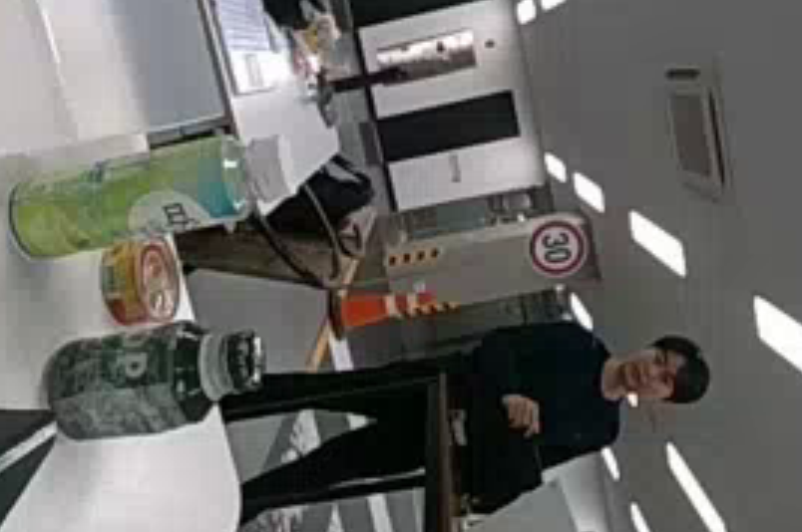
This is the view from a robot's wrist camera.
Lengthwise, the bottle seen at (136, 384) comes in at around 13 cm.
The bottle seen at (136, 384) is approximately 6 cm in width.
The bottle seen at (136, 384) appears at a camera distance of 40 cm.
